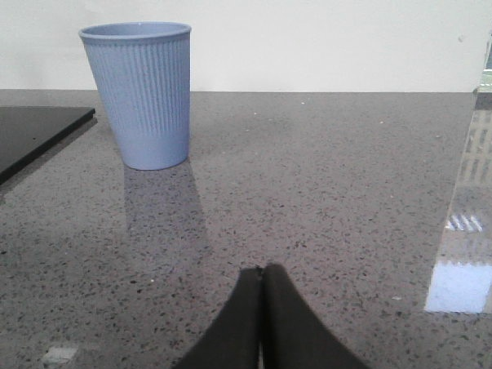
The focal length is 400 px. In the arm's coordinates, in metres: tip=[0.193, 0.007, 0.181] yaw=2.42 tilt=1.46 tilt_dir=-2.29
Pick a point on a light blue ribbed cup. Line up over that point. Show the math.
Light blue ribbed cup: pixel (139, 59)
Going straight down, the gripper lands: below the picture
Offset right in the picture ≈ -0.081 m
Offset up in the picture ≈ 0.199 m
Picture right, in the arm's axes = (cos(yaw), sin(yaw)) = (cos(2.42), sin(2.42)) = (-0.751, 0.661)
Picture up, in the arm's axes = (-sin(yaw), cos(yaw)) = (-0.661, -0.751)
Move = offset right × picture right + offset up × picture up = -0.081 × (-0.751, 0.661) + 0.199 × (-0.661, -0.751) = (-0.071, -0.203) m
Goal = tip + move = (0.193, 0.007) + (-0.071, -0.203) = (0.122, -0.196) m
Distance to move = √((-0.071)² + (-0.203)²) = 0.215 m
Lined up before the move (within 0.02 m)? 0.215 ≥ 0.02, so no
